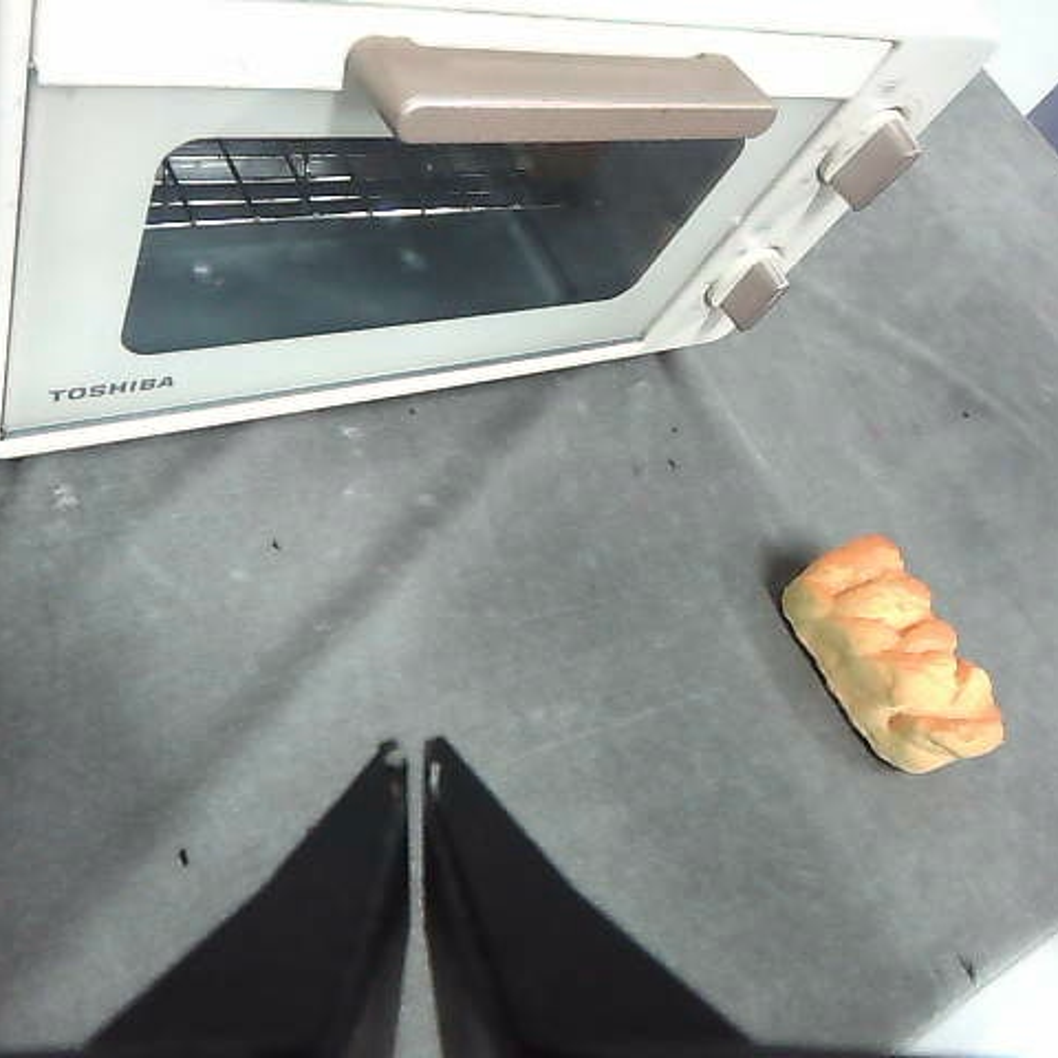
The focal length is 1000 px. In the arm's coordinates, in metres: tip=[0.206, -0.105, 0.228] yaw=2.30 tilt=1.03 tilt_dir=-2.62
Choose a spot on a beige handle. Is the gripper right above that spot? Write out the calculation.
Beige handle: at (567, 93)
Spot straight below the gripper: (181, 1031)
Gap right in the image: about 0.043 m
Gap up in the image: about 0.189 m
Image right, in the arm's axes = (cos(yaw), sin(yaw)) = (cos(2.30), sin(2.30)) = (-0.666, 0.746)
Image up, in the arm's axes = (-sin(yaw), cos(yaw)) = (-0.746, -0.666)
Move = gap right * image right + gap up * image up = 0.043 * (-0.666, 0.746) + 0.189 * (-0.746, -0.666) = (-0.170, -0.094) m
Target = tip + move = (0.206, -0.105) + (-0.170, -0.094) = (0.036, -0.199) m
Distance to move = sqrt((-0.170)^2 + (-0.094)^2) = 0.194 m
Lined up (within 0.02 m)? 0.194 >= 0.02, so no
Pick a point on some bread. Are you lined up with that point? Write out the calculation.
Bread: at (891, 653)
Spot straight below the gripper: (181, 1031)
Gap right in the image: about 0.272 m
Gap up in the image: about 0.154 m
Image right, in the arm's axes = (cos(yaw), sin(yaw)) = (cos(2.30), sin(2.30)) = (-0.666, 0.746)
Image up, in the arm's axes = (-sin(yaw), cos(yaw)) = (-0.746, -0.666)
Move = gap right * image right + gap up * image up = 0.272 * (-0.666, 0.746) + 0.154 * (-0.746, -0.666) = (-0.296, 0.100) m
Target = tip + move = (0.206, -0.105) + (-0.296, 0.100) = (-0.090, -0.005) m
Distance to move = sqrt((-0.296)^2 + 0.100^2) = 0.312 m
Lined up (within 0.02 m)? 0.312 >= 0.02, so no
